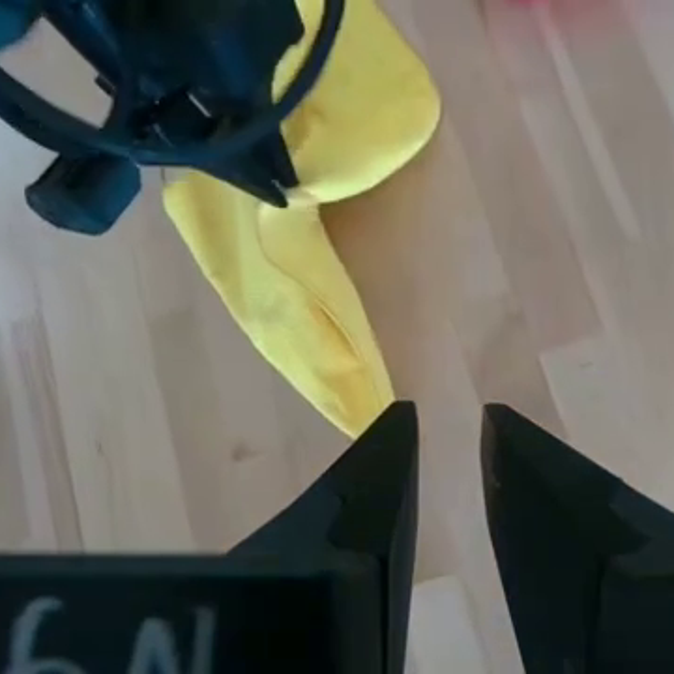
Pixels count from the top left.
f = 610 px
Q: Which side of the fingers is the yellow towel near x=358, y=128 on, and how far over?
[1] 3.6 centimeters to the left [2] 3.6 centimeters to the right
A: 1
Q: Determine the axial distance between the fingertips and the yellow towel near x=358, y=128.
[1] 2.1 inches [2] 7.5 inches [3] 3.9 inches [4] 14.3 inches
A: 4
